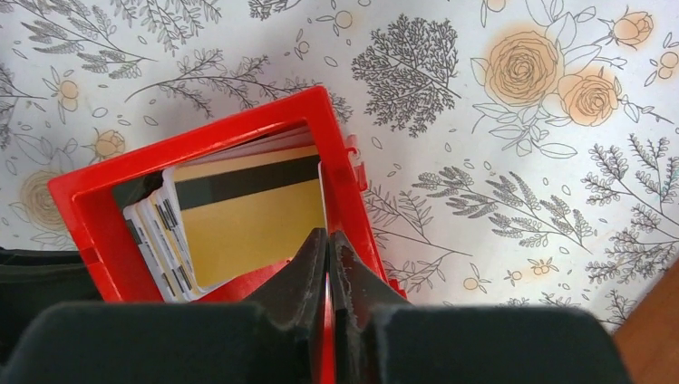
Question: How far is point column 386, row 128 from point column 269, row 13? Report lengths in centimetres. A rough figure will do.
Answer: 9 centimetres

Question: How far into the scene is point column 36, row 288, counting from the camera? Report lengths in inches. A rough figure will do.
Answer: 7 inches

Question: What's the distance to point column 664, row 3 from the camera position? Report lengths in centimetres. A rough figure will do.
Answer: 20 centimetres

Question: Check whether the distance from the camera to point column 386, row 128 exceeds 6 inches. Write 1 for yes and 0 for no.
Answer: 1

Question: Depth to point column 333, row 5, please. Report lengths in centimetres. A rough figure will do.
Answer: 20 centimetres

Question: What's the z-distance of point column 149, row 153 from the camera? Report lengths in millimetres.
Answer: 152 millimetres

